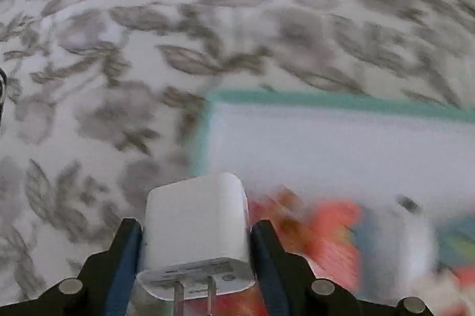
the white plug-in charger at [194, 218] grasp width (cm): 3.8
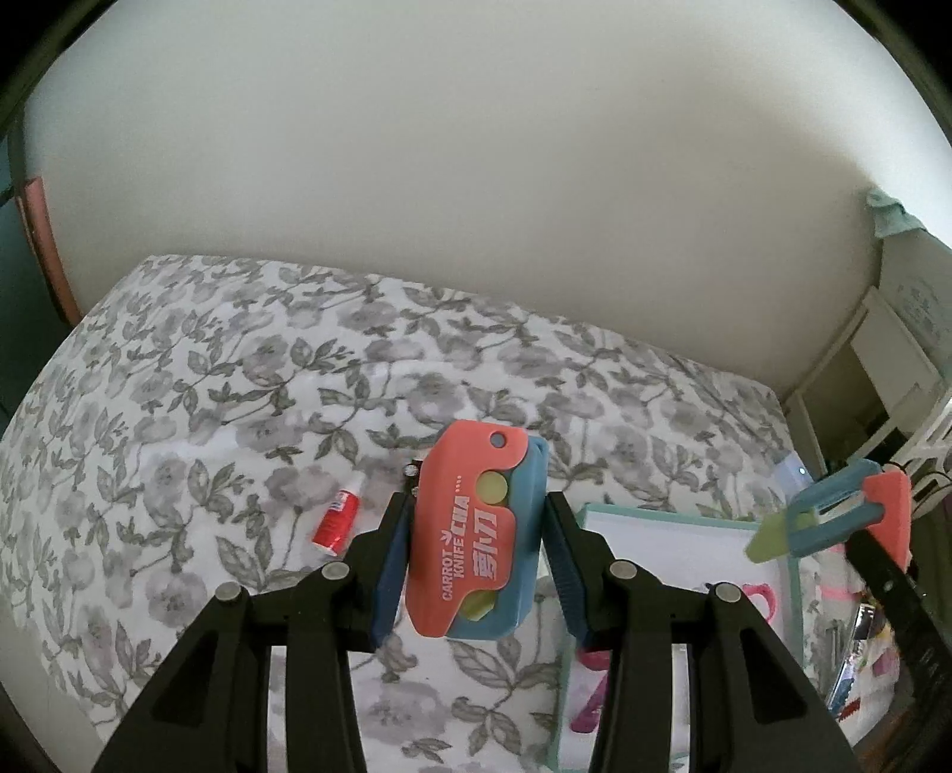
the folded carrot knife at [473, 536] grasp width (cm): 4.1
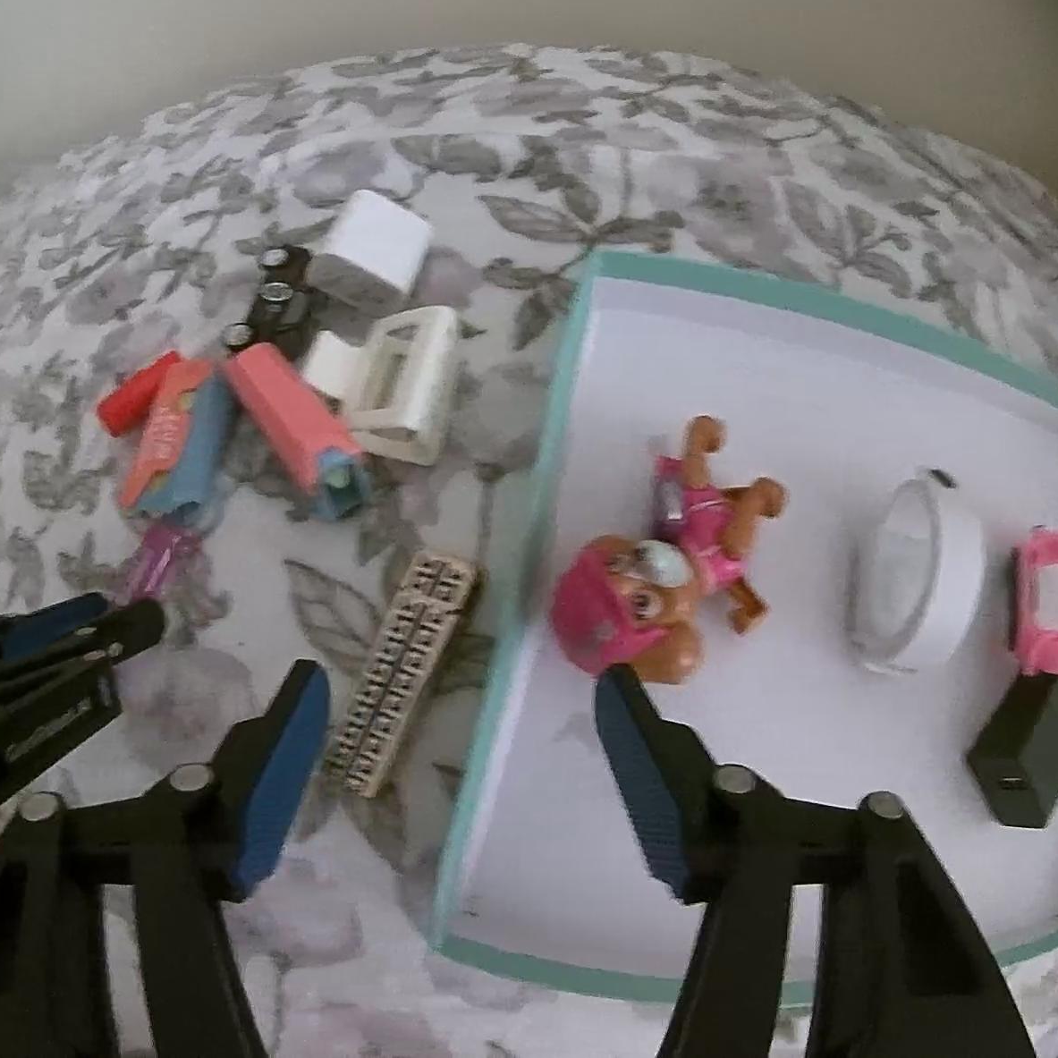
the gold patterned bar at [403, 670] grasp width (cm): 2.0
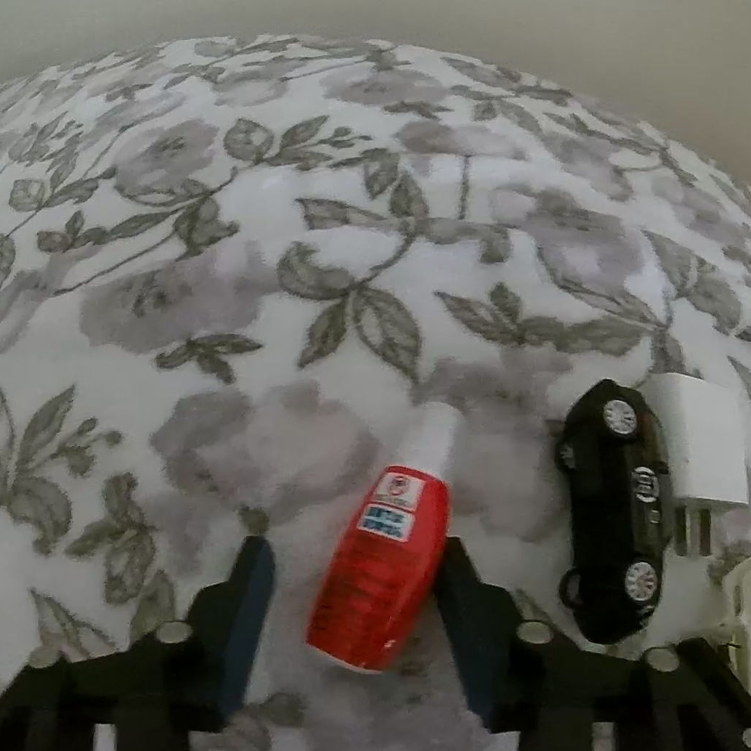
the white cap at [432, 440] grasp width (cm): 1.4
